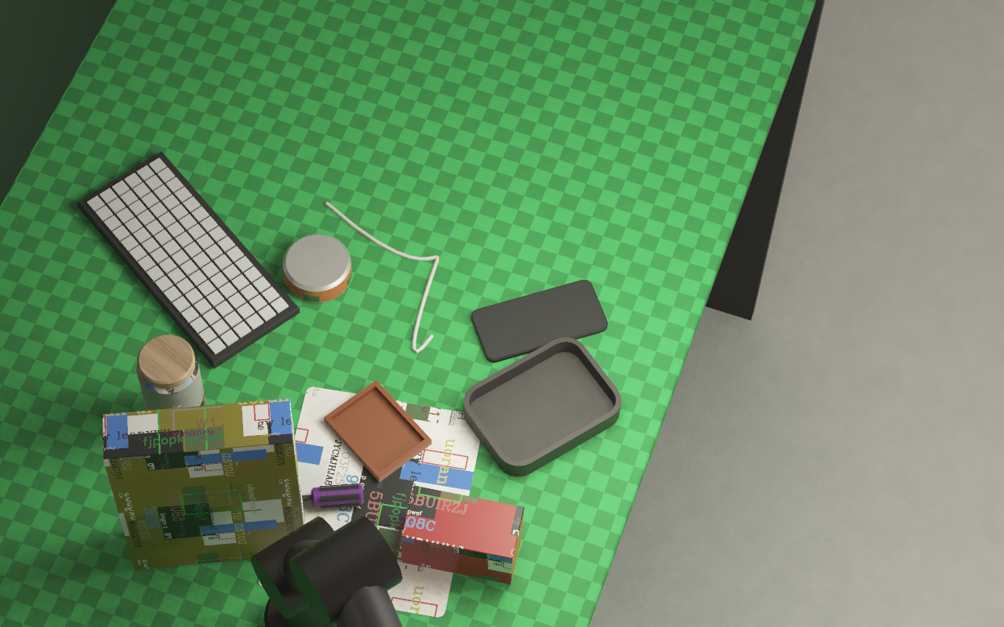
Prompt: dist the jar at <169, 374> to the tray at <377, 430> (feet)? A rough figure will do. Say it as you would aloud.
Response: One foot

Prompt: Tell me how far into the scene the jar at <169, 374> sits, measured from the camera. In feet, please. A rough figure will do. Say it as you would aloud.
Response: Nine feet

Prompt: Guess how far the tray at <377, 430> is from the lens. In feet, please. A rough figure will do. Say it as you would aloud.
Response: Nine feet

